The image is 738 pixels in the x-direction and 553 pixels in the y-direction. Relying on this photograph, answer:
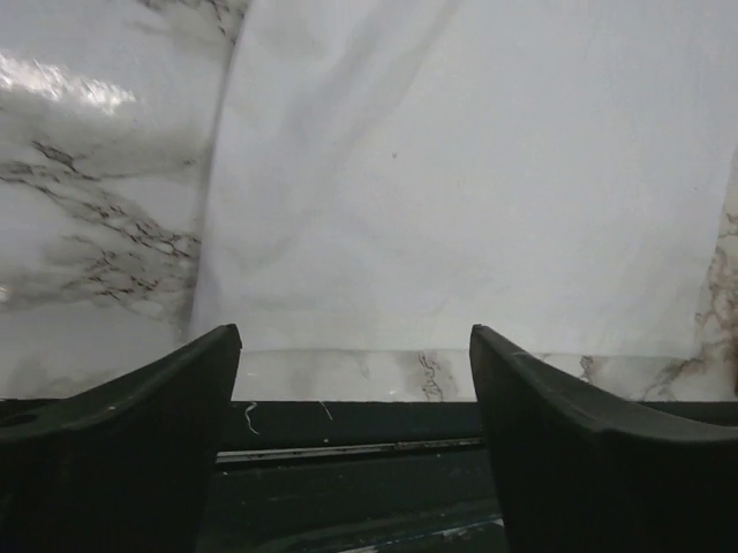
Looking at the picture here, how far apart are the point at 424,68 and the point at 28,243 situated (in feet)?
0.680

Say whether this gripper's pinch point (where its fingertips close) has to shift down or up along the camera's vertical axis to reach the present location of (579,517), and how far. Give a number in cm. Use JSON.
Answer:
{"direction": "down", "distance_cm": 2.0}

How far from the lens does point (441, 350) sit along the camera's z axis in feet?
0.980

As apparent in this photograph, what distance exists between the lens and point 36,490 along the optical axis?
0.202 ft

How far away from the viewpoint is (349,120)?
9.15 inches

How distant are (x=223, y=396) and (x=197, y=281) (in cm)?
9.0

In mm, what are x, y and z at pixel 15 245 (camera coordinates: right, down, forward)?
(-139, -14, 174)

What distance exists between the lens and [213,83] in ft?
0.647

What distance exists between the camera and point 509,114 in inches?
11.26

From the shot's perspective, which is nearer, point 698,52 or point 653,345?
point 698,52

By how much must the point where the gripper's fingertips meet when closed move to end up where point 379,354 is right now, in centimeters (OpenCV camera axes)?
(1.1, 2.5, 12.4)

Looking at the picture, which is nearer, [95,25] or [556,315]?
[95,25]

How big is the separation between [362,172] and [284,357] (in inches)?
4.24

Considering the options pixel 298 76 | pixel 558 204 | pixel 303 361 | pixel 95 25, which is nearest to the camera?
pixel 95 25

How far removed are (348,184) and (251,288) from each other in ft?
0.242

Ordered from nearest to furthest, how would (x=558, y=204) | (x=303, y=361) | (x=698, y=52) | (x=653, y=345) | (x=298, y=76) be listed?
(x=298, y=76) → (x=303, y=361) → (x=558, y=204) → (x=698, y=52) → (x=653, y=345)

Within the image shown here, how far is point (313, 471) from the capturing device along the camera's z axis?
0.265m

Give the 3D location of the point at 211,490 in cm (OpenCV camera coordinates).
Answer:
(-8.4, 10.9, 23.5)

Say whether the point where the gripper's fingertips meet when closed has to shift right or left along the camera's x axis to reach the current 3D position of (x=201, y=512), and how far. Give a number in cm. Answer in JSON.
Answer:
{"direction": "left", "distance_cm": 4.0}

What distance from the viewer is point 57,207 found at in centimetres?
17.8

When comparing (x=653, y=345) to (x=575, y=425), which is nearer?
(x=575, y=425)

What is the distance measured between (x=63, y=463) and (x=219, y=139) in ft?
0.541

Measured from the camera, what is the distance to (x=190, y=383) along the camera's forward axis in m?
0.112

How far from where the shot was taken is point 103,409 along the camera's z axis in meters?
0.081

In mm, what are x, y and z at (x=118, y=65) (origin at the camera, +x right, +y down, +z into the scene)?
(-102, -87, 179)

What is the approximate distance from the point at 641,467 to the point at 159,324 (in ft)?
0.655

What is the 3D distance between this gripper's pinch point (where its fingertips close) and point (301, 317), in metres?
0.097
